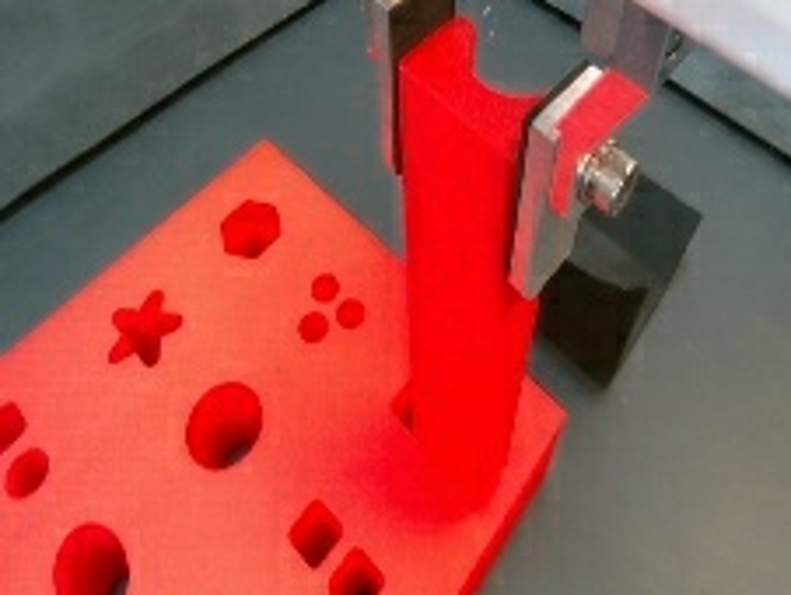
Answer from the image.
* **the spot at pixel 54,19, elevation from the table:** 2.3 inches
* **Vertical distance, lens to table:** 11.1 inches
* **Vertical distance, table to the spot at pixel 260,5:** 0.7 inches
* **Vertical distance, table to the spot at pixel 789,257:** 0.0 inches
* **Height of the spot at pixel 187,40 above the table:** 0.9 inches
